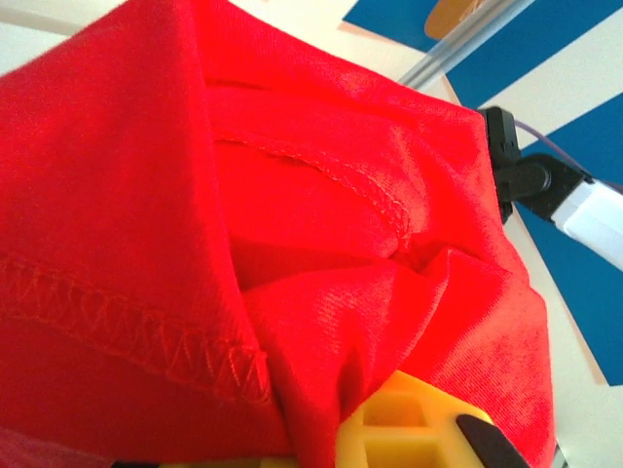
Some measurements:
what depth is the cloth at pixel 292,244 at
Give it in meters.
0.083 meters.
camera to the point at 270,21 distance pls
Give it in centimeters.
51.1 centimeters.
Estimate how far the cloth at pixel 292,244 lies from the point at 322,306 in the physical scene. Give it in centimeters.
2.1 centimeters.
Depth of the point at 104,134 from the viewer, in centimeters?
7.4 centimeters.
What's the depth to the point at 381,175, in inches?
3.6 inches.
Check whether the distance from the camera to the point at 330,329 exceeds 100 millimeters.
No.
